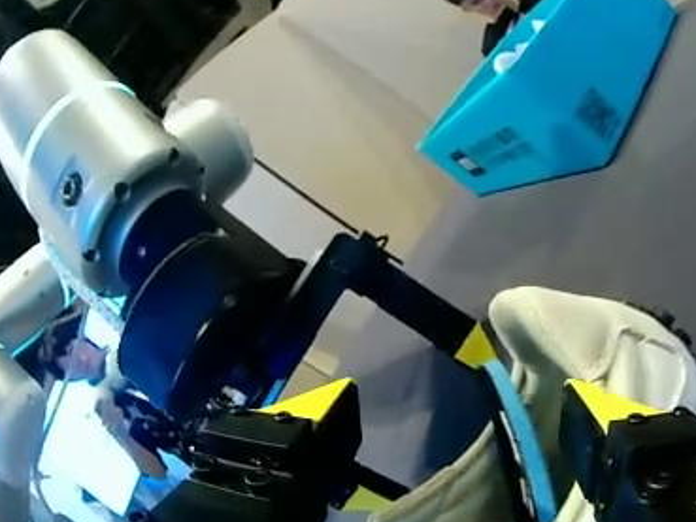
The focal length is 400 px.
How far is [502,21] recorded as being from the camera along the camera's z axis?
1.286 metres

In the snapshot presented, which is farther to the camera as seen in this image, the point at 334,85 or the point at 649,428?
the point at 334,85

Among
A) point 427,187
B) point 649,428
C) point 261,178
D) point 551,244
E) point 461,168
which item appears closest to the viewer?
point 649,428

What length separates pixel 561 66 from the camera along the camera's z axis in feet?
1.019

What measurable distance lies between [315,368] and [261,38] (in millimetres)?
1634

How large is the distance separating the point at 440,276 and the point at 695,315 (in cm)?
46.6

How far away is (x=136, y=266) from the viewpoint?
0.169m

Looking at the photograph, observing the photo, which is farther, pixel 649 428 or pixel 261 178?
pixel 261 178

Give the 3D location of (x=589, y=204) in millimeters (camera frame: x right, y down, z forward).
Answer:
(225, -53, 322)

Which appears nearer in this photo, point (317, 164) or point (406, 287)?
point (406, 287)

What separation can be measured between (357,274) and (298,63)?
1826mm

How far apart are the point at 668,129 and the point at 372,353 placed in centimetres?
60.4

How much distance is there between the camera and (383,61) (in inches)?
68.98

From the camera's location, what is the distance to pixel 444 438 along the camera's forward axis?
1.099ft

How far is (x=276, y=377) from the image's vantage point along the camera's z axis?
182 mm

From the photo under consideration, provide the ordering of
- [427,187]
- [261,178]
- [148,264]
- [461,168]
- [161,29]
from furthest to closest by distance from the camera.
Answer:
1. [161,29]
2. [427,187]
3. [261,178]
4. [461,168]
5. [148,264]

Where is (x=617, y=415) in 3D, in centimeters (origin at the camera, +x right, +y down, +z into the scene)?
(5.8, 3.7, 6.9)

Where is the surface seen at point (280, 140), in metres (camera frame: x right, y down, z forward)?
(-0.311, -0.505, 1.648)

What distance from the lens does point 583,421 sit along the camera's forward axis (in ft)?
0.259

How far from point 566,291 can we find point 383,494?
215mm

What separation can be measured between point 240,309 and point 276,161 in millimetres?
1585

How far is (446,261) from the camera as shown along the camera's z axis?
2.093 ft

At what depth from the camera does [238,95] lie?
1.635 metres
